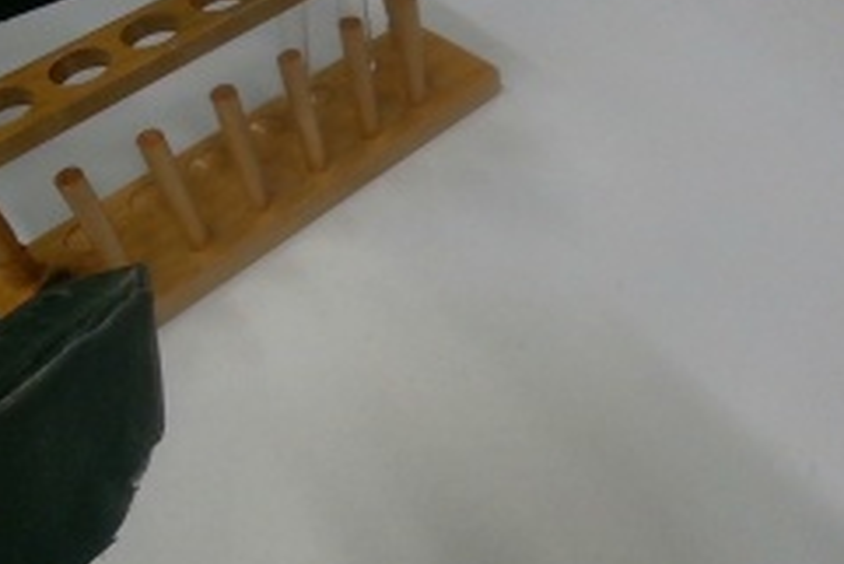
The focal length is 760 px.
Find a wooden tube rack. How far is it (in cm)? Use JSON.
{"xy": [225, 190], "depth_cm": 32.7}
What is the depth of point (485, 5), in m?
0.435
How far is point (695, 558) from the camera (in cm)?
22.6
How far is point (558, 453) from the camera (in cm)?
25.2
